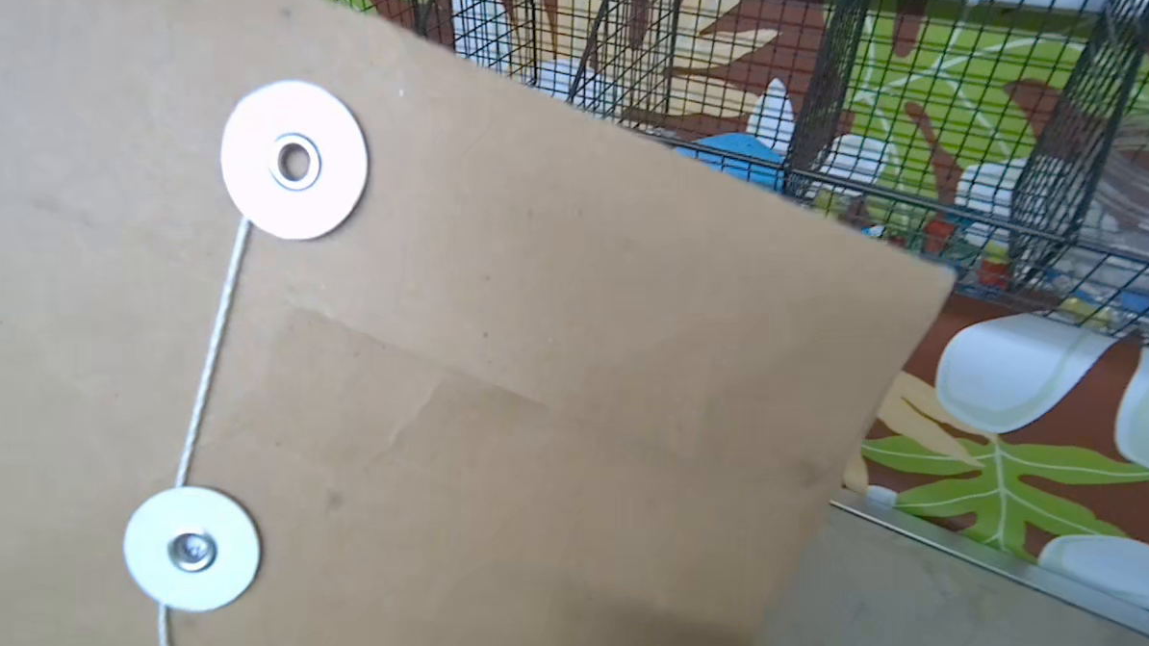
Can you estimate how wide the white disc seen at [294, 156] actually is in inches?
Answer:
1.0 inches.
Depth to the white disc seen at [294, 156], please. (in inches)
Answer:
4.6 inches.
